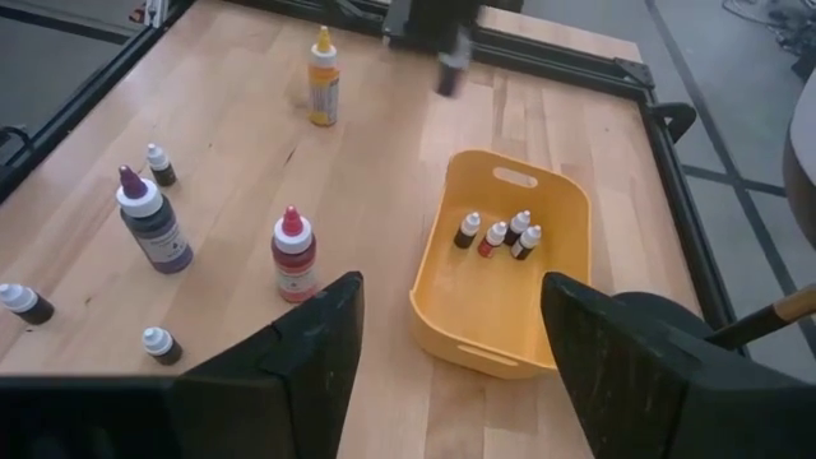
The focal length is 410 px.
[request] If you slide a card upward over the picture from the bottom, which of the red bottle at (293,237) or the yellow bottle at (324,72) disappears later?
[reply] The yellow bottle.
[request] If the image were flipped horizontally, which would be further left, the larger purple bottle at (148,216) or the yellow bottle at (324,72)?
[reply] The yellow bottle.
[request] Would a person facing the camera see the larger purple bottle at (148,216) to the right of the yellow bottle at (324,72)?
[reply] Yes.
